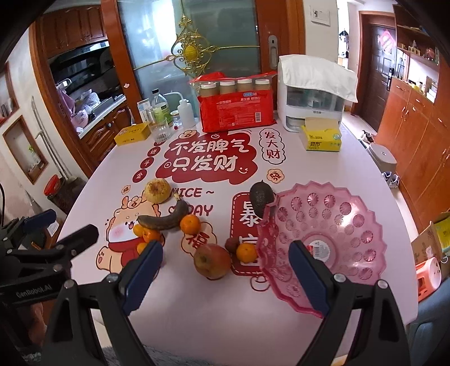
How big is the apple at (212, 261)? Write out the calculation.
True size ≈ 6.8 cm
Endpoints: (193, 261), (231, 261)
Size in the image = 231 - 193 = 38 px
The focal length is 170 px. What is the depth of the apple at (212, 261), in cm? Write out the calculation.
Distance from the camera = focal length × true size / size in the image = 170 × 6.8 / 38 = 30.4 cm
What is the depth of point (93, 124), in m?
1.142
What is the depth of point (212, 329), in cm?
24.0
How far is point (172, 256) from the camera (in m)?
0.344
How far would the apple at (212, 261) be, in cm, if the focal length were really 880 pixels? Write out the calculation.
Distance from the camera = focal length × true size / size in the image = 880 × 6.8 / 38 = 157.5 cm
